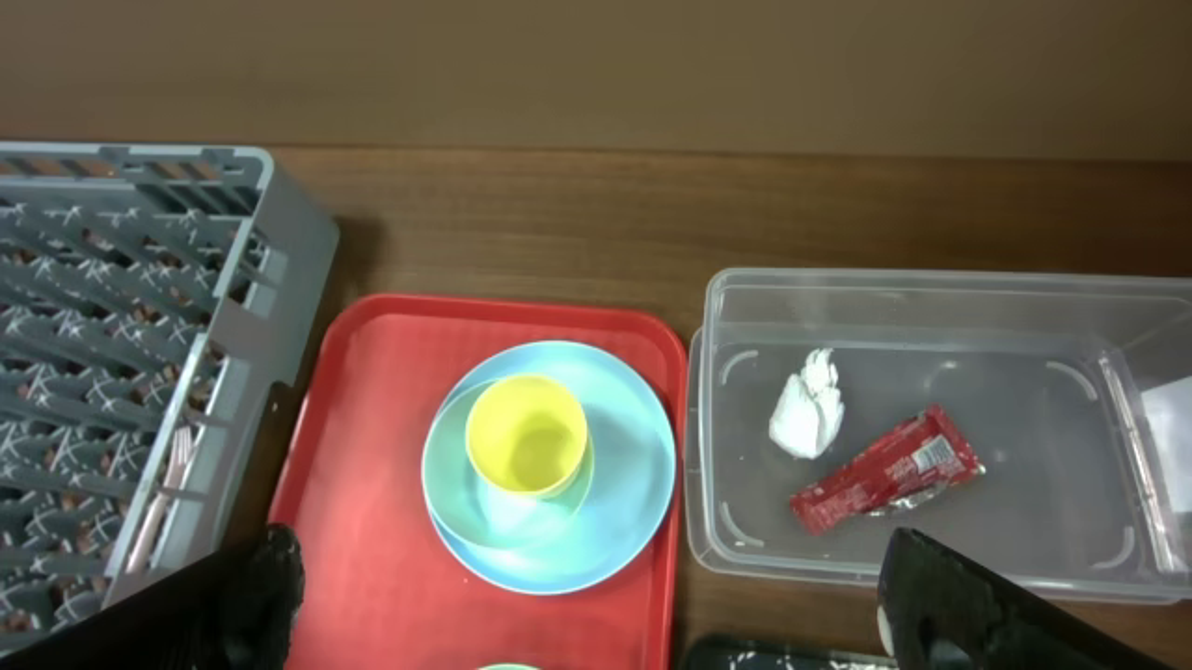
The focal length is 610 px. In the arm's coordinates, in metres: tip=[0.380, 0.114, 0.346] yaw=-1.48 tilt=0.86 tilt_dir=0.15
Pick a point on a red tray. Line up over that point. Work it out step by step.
Red tray: at (399, 611)
Where the gripper would land: (623, 596)
Offset right in the image ≈ -0.158 m
Offset up in the image ≈ -0.012 m
Image right, in the arm's axes = (cos(yaw), sin(yaw)) = (cos(-1.48), sin(-1.48)) = (0.091, -0.996)
Image up, in the arm's axes = (-sin(yaw), cos(yaw)) = (0.996, 0.091)
Move = offset right · image right + offset up · image up = -0.158 · (0.091, -0.996) + (-0.012) · (0.996, 0.091) = (-0.026, 0.156) m
New position = tip + move = (0.380, 0.114) + (-0.026, 0.156) = (0.354, 0.270) m
Length of the move = √((-0.026)² + 0.156²) = 0.158 m
Lined up before the move (within 0.02 m)? 0.158 ≥ 0.02, so no
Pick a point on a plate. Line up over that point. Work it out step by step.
Plate: at (552, 568)
Where the gripper would land: (623, 596)
Offset right in the image ≈ -0.050 m
Offset up in the image ≈ 0.018 m
Image right, in the arm's axes = (cos(yaw), sin(yaw)) = (cos(-1.48), sin(-1.48)) = (0.091, -0.996)
Image up, in the arm's axes = (-sin(yaw), cos(yaw)) = (0.996, 0.091)
Move = offset right · image right + offset up · image up = -0.050 · (0.091, -0.996) + 0.018 · (0.996, 0.091) = (0.013, 0.051) m
New position = tip + move = (0.380, 0.114) + (0.013, 0.051) = (0.393, 0.165) m
Length of the move = √(0.013² + 0.051²) = 0.053 m
Lined up before the move (within 0.02 m)? 0.053 ≥ 0.02, so no
